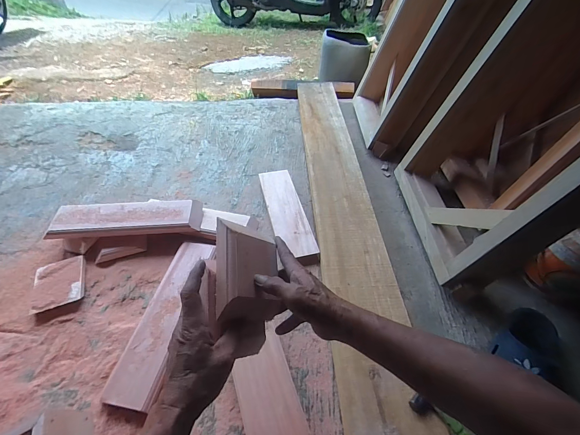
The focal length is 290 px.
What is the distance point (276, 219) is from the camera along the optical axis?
0.910 m

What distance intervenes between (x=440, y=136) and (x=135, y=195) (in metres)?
1.034

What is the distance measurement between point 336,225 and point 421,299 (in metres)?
0.304

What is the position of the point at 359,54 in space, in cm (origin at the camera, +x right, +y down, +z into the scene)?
(36.3, -85.4, 151.5)

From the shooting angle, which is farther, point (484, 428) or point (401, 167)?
point (401, 167)

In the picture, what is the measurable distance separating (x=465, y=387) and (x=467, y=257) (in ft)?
1.618

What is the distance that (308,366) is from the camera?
2.119 feet

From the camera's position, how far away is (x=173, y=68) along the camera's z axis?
2107 millimetres

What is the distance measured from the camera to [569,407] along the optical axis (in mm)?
233

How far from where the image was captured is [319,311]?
1.176ft

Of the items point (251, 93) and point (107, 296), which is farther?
point (251, 93)

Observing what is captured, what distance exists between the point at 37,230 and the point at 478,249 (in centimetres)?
124.8

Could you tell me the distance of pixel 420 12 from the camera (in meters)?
1.089

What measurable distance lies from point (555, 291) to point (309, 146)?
0.874m

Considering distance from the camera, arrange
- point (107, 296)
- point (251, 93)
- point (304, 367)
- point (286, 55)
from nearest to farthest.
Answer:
1. point (304, 367)
2. point (107, 296)
3. point (251, 93)
4. point (286, 55)

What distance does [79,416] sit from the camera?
1.727 ft

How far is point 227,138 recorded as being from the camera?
1253mm

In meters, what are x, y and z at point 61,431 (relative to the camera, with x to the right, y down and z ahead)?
(-0.379, 0.356, 0.480)

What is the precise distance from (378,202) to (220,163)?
2.035 ft

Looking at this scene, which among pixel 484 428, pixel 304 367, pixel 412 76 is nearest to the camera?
pixel 484 428

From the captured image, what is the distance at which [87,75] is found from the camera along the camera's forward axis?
1.924 meters

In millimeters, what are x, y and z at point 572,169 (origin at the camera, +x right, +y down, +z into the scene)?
(492, -83, 503)

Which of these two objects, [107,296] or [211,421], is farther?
[107,296]
